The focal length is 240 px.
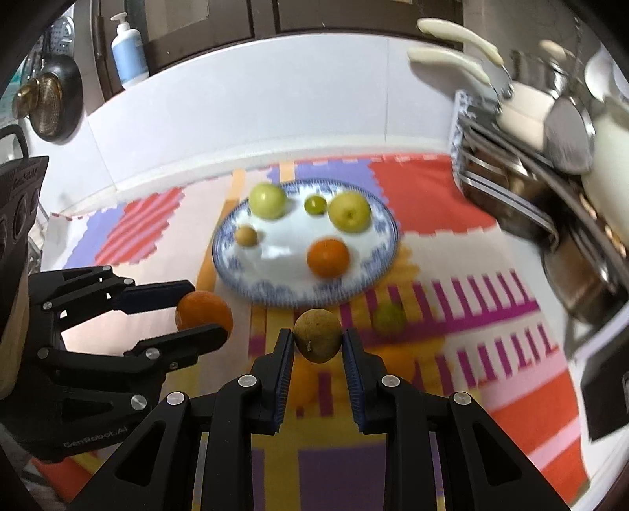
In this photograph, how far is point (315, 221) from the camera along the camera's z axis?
0.993 feet

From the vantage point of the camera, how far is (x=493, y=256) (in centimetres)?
25.1

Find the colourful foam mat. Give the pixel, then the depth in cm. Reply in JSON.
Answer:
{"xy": [433, 197], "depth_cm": 33.0}

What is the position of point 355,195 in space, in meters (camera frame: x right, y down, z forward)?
(0.042, -0.083, 0.260)

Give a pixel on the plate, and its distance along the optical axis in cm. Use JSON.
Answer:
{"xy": [387, 224], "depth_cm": 27.8}

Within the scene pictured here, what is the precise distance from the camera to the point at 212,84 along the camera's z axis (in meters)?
0.281

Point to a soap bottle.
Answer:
(129,51)

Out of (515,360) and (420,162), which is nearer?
(515,360)

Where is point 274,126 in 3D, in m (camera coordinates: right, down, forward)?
(-0.075, -0.246, 0.357)

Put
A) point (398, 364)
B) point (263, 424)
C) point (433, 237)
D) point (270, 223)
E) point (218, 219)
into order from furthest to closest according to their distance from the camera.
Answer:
point (218, 219), point (270, 223), point (433, 237), point (398, 364), point (263, 424)

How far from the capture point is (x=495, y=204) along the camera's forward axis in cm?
26.5

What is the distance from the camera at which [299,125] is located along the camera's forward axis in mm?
359

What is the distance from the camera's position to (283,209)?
30.1 centimetres

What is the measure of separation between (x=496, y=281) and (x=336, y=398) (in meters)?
0.220

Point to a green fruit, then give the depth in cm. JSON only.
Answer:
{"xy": [388, 318], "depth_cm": 18.9}

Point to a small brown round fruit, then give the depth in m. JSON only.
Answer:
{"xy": [317, 335], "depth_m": 0.114}

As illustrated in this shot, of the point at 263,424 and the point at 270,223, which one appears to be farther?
the point at 270,223

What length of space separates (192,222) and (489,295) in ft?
1.340

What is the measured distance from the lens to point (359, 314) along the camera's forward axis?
0.713 feet

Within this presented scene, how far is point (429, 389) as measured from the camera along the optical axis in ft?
0.540

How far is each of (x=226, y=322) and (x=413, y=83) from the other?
43.5 cm

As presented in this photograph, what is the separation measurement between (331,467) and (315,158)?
1.400 ft
